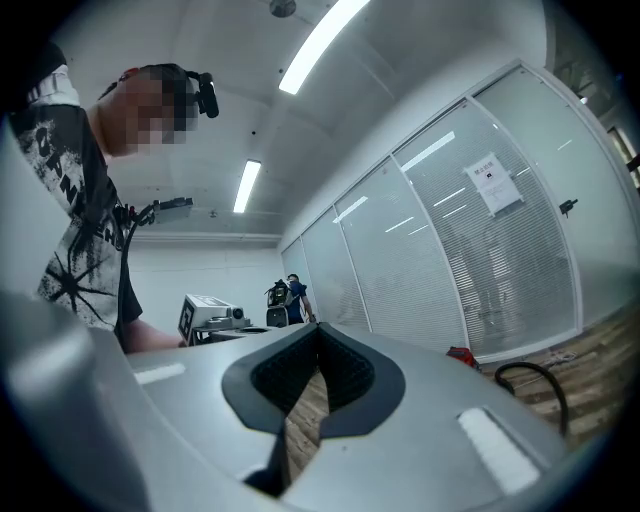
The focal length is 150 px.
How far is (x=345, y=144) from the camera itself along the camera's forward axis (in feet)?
6.559

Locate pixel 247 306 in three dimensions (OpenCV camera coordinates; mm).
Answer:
(-1569, 1202, 2950)

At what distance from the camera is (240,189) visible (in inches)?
79.94

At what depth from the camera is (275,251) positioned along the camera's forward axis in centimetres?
383.5

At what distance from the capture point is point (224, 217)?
3270 mm

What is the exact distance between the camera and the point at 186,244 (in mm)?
2744

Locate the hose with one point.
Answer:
(554,383)

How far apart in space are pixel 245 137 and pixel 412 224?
2.777 m

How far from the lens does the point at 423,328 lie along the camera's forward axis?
4.124ft

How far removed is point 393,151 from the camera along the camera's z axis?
57.28 inches

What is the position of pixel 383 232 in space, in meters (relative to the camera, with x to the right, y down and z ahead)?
(0.714, -0.205, 1.639)

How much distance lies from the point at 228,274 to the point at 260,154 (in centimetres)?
254.1

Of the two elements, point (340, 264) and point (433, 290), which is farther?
point (340, 264)

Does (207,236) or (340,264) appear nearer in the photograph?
(340,264)

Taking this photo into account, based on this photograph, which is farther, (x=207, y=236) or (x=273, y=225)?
(x=273, y=225)

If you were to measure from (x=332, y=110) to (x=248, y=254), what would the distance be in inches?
132.69

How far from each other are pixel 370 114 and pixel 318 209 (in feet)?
5.448

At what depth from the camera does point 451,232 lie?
3.588ft
